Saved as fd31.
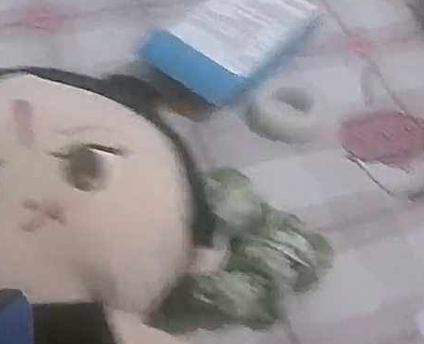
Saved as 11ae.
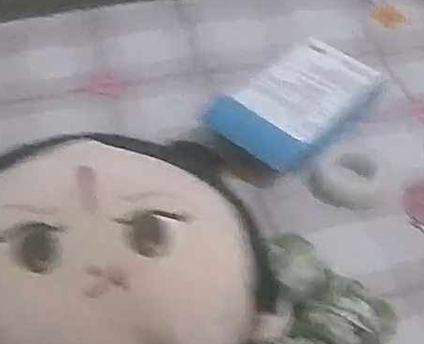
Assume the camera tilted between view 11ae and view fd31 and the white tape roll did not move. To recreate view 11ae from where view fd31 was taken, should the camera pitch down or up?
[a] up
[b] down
[a] up
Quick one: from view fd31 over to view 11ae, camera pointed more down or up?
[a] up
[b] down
[a] up
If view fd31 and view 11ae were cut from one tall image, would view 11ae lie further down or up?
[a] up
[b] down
[a] up
